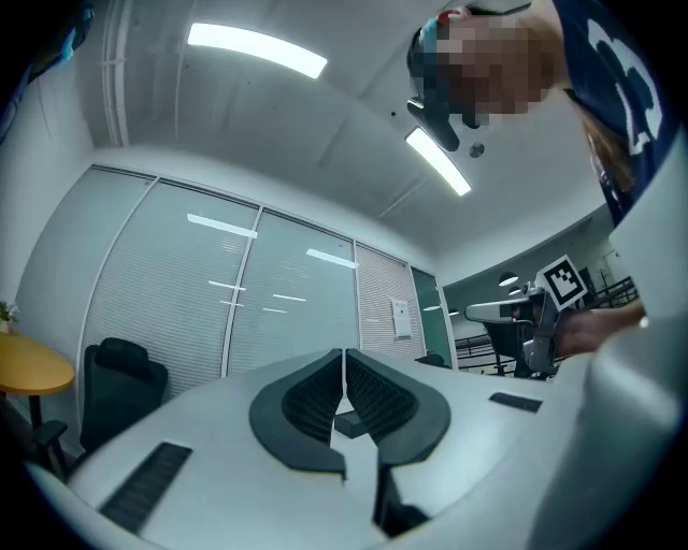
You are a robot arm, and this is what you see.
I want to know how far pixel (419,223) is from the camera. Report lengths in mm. 3063 mm
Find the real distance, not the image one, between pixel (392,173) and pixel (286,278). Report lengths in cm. 230.9 cm
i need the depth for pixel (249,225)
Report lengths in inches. 49.5 in
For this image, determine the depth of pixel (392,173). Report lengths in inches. 90.6 in
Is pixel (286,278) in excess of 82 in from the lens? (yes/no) no
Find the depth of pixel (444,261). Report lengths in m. 2.924 m
